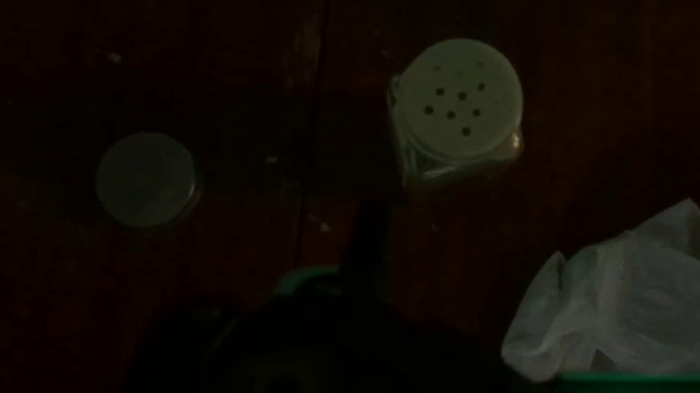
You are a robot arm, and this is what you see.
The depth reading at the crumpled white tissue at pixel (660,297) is 31.2 centimetres.
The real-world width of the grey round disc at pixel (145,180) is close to 4.4 centimetres.
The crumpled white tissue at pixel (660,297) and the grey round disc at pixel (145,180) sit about 24.0 centimetres from each other.
